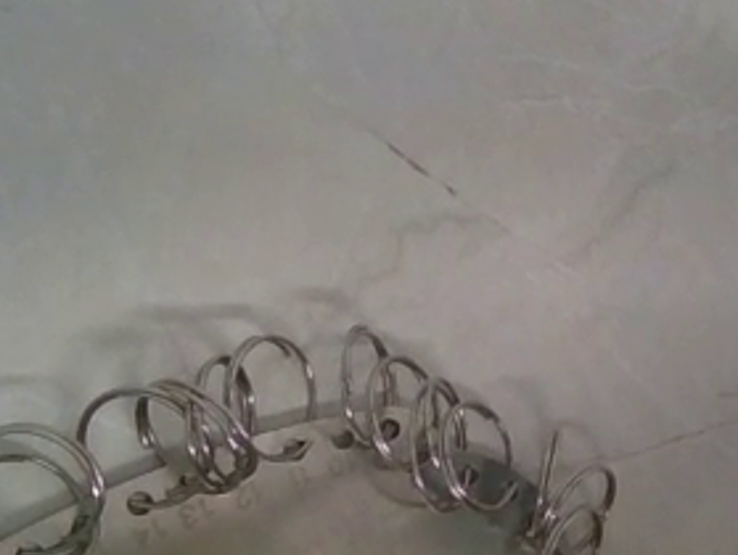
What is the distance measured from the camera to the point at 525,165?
8.98 inches

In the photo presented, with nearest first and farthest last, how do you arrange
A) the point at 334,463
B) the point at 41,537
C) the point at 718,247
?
the point at 41,537 < the point at 334,463 < the point at 718,247

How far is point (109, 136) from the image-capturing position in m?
0.20

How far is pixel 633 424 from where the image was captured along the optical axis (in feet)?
0.75

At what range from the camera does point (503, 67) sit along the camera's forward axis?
230 mm

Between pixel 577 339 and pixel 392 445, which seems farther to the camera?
pixel 577 339

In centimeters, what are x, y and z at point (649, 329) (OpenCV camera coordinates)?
(6.5, 1.2, 23.4)

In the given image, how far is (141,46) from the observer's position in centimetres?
20.1

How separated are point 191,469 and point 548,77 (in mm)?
115

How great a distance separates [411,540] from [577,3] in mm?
127

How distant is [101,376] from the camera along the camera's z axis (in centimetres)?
18.8

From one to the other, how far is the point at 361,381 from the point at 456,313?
0.085 feet

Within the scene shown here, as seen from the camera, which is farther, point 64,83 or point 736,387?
point 736,387

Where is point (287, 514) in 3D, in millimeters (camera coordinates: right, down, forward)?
(-15, 44, 195)

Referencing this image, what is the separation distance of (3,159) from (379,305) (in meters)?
0.07

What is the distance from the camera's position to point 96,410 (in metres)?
0.18

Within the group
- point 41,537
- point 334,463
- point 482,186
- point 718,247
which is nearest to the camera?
point 41,537

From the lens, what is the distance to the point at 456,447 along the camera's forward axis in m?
0.21

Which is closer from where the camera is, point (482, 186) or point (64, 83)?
point (64, 83)

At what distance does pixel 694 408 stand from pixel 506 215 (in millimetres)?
65

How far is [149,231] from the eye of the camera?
19.6 centimetres

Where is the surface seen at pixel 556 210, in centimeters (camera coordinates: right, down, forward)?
(4.2, -1.5, 22.9)

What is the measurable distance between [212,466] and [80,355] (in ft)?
0.10
